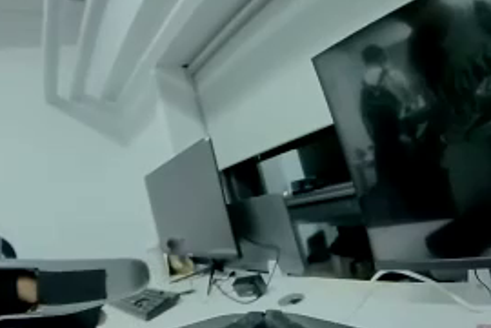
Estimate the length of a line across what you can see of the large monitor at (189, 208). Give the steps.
True span: about 36.4 cm
Endpoints: (176, 155), (202, 257)
Span in pixels = sqrt((202 - 176)^2 + (257 - 155)^2) = 105 px
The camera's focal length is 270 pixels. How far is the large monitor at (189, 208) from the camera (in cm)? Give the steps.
Depth = focal length * true span / span in pixels = 270 * 36.4 / 105 = 93.6 cm
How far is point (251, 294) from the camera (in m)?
0.706
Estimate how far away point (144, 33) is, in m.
1.281
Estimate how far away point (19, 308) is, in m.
0.119
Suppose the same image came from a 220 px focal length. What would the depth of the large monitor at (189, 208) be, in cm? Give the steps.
Depth = focal length * true span / span in pixels = 220 * 36.4 / 105 = 76.3 cm
